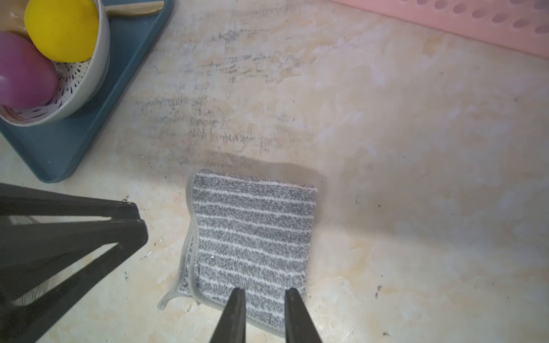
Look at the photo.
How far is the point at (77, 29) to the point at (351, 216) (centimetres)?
36.5
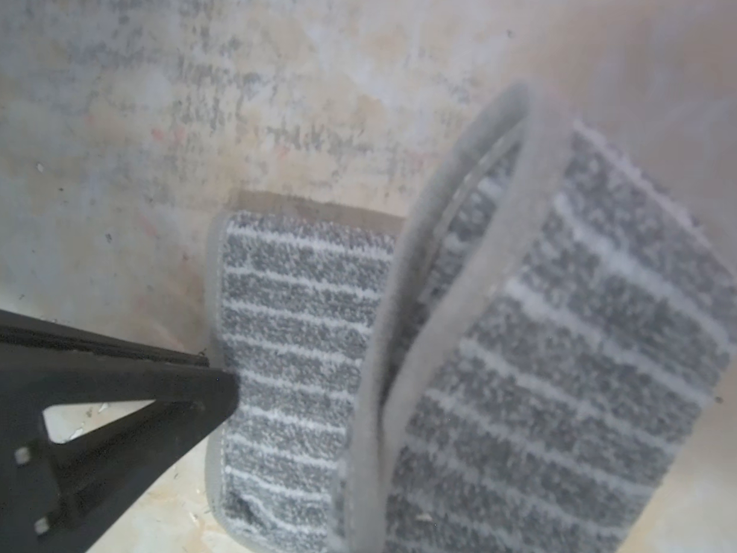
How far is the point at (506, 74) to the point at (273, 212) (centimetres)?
9.5
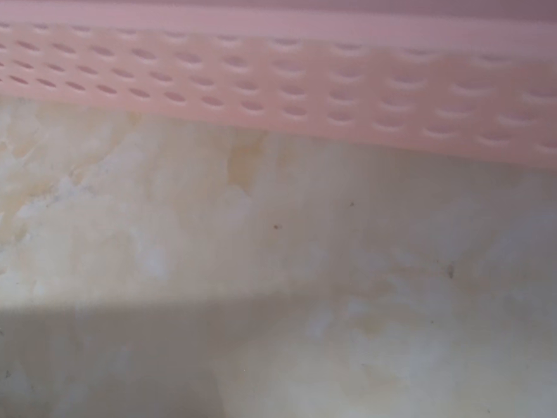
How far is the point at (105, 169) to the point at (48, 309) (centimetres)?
6.6
